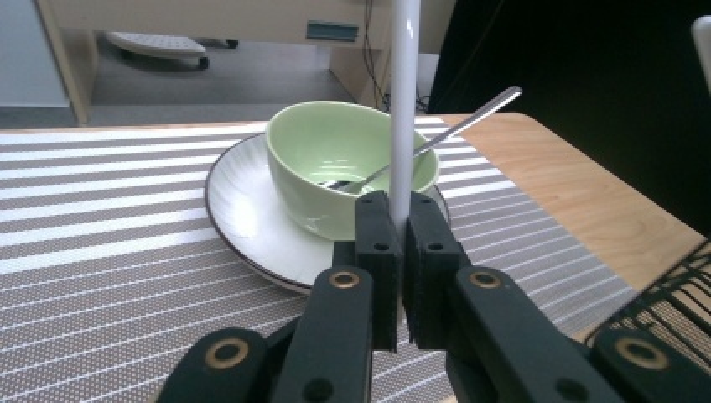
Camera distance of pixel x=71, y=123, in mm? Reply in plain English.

1217mm.

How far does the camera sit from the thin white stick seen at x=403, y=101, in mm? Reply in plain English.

I'd say 86mm.

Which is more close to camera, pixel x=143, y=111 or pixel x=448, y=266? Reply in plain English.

Closer: pixel x=448, y=266

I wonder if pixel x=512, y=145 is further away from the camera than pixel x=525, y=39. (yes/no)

No.

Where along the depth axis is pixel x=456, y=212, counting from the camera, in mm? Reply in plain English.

About 336mm from the camera.

